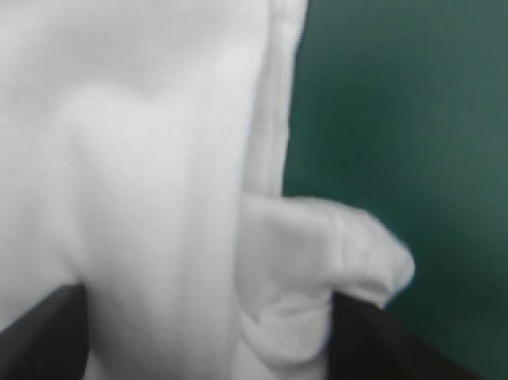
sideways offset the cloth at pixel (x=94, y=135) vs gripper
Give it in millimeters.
28 mm to the left, approximately.
